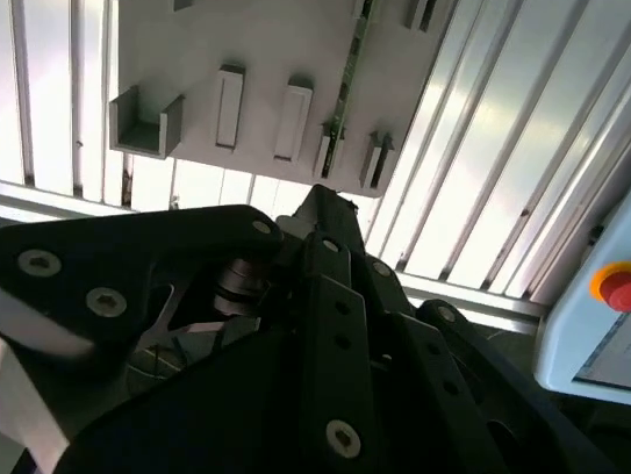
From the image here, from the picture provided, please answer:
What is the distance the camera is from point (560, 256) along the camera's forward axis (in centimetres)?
39.5

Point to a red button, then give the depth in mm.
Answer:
(622, 291), 340 mm

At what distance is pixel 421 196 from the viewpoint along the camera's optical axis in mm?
370

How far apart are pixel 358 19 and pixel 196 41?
107 mm

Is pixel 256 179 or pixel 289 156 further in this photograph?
pixel 256 179

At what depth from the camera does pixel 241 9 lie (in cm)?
29.3

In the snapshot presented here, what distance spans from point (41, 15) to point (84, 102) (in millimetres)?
61

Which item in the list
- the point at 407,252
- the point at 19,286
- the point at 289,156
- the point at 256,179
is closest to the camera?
the point at 19,286

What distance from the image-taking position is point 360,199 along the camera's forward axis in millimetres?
372

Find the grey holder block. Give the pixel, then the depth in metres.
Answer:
(265, 34), 0.300 metres

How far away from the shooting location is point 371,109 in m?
0.326

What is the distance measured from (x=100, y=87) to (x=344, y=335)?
0.313 m

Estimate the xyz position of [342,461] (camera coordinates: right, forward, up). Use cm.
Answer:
(0.4, 6.3, -3.1)

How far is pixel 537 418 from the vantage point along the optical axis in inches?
3.85

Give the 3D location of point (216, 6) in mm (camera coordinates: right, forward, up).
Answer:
(-63, 291, 148)

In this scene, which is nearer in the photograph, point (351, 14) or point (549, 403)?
point (549, 403)

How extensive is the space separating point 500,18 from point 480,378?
272mm

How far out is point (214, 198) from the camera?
0.373 meters

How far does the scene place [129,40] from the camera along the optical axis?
0.993 ft
